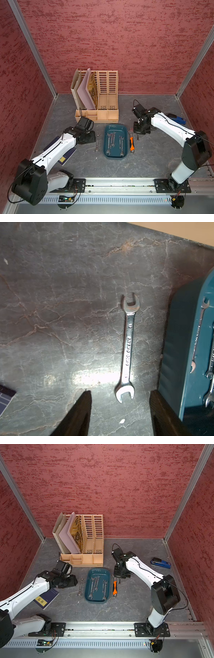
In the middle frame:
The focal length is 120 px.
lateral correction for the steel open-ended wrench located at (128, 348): Right
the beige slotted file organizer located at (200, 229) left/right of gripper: Right
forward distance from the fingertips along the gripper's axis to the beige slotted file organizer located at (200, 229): 13 centimeters
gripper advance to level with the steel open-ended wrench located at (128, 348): 8 centimeters
